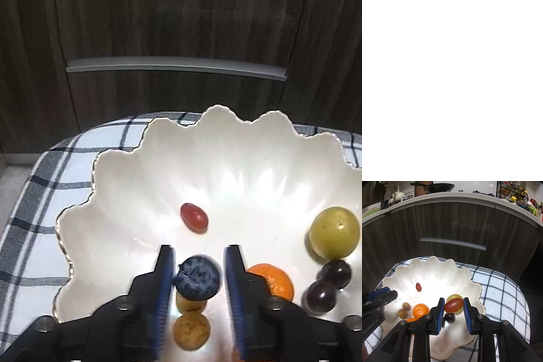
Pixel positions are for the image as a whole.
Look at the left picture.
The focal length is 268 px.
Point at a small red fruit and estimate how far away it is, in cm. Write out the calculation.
Location: (194, 218)
Opposite edges: (181, 205), (207, 231)
Size in the image = sqrt((207 - 181)^2 + (231 - 205)^2) = 37 px
Physical size ≈ 3.1 cm
Distance from the camera = focal length * physical size / size in the image = 268 * 3.1 / 37 = 22.5 cm
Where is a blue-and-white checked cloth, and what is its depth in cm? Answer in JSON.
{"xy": [28, 237], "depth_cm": 21.2}
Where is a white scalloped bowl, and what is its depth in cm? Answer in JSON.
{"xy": [246, 159], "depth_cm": 26.7}
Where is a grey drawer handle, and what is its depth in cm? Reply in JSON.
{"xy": [176, 68], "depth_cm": 61.7}
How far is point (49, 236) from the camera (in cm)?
21.8
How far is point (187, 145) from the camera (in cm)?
24.9
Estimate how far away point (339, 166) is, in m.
0.241
